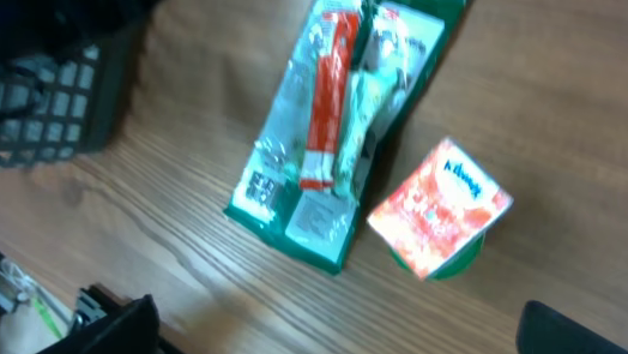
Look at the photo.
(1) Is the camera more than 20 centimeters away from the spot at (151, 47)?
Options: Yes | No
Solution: Yes
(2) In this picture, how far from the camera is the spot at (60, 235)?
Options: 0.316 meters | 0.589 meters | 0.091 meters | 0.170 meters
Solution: 0.589 meters
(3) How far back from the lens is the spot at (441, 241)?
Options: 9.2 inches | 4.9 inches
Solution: 9.2 inches
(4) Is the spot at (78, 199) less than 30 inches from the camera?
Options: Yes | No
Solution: Yes
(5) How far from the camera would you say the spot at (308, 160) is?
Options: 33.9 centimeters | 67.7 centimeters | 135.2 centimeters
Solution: 33.9 centimeters
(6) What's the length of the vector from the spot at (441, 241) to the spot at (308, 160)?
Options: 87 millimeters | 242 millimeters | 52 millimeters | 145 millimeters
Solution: 145 millimeters
